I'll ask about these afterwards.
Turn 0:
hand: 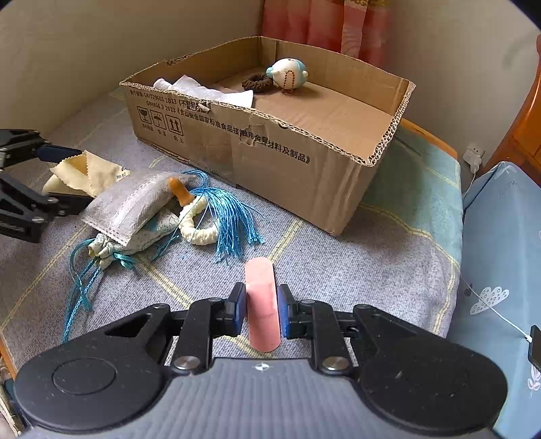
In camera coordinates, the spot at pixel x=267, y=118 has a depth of 14.3 centimeters.
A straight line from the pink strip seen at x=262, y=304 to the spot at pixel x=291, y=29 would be 73.8 centimeters long.
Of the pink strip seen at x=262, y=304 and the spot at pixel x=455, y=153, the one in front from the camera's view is the pink strip seen at x=262, y=304.
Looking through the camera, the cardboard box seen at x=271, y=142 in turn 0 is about 15.5 centimeters away.
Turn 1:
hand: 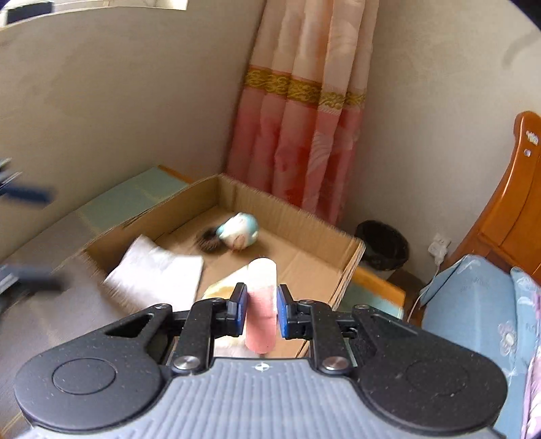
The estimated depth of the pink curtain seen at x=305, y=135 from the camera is 66.0 centimeters.
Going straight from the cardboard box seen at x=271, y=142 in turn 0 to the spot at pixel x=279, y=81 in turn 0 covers 19.3 centimeters.
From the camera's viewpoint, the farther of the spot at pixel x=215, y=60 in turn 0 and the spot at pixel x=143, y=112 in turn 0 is the spot at pixel x=215, y=60 in turn 0.
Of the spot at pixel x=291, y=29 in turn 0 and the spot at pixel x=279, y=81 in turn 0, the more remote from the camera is the spot at pixel x=291, y=29 in turn 0.
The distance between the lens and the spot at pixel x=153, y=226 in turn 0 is 17.7 centimeters.
